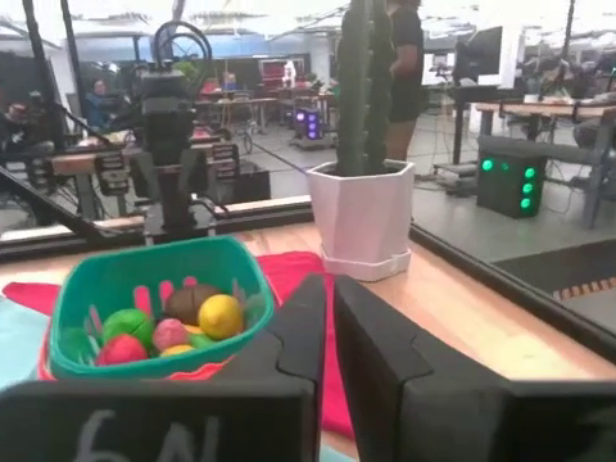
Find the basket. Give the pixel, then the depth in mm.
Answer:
(141,275), 449 mm

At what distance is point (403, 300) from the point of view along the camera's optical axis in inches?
19.89

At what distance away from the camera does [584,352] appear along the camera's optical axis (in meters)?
0.40

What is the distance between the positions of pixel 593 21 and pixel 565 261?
2528 mm

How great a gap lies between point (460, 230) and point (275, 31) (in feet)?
9.97

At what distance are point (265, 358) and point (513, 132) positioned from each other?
15.122 feet

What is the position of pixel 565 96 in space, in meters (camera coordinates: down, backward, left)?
(-1.131, -3.548, -2.166)

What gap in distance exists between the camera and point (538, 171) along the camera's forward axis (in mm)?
3570

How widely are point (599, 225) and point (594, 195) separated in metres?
0.24

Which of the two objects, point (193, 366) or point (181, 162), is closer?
point (193, 366)

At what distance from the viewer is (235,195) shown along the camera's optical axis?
267.5 cm

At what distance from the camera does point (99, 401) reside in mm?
33

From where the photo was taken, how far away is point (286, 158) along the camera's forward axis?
483.3cm

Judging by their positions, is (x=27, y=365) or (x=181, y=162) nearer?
(x=27, y=365)

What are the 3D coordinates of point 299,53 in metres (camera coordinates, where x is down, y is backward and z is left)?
(-2.067, -4.817, 0.100)

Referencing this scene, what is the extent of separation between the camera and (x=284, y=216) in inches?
31.22

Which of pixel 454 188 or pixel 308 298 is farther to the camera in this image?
pixel 454 188

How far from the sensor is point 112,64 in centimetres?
360.1
